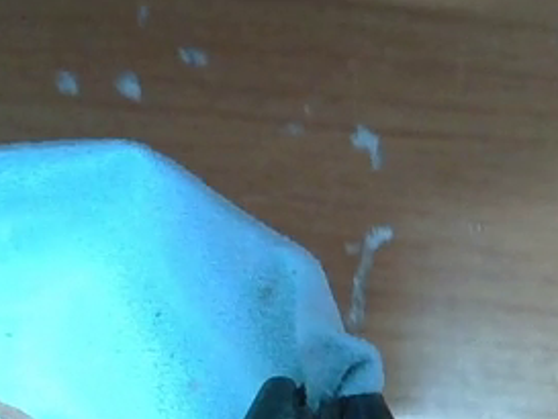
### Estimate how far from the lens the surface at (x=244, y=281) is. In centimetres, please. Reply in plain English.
The surface at (x=244, y=281) has a depth from the camera of 10.0 centimetres.

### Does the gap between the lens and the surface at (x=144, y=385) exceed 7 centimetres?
yes

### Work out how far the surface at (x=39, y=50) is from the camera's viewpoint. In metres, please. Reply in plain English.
In camera coordinates, the surface at (x=39, y=50) has a depth of 0.151 metres.

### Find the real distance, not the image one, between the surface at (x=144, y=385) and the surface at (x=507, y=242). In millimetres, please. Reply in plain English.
The surface at (x=144, y=385) and the surface at (x=507, y=242) are 69 millimetres apart.

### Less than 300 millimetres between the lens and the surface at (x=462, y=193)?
yes

